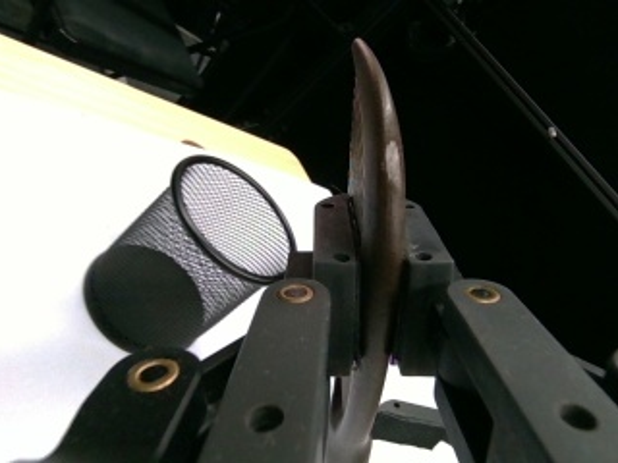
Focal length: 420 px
### In this picture, how far from the camera is the surface at (228, 288)? (Unit: inches) Just the number.
9.1

### Can the camera see the cup right now? True or false?
true

### From the camera's point of view, is the surface at (2, 371) or the surface at (572, 105) farther away?
surface at (572, 105)

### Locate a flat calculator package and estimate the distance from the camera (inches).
no flat calculator package in this image

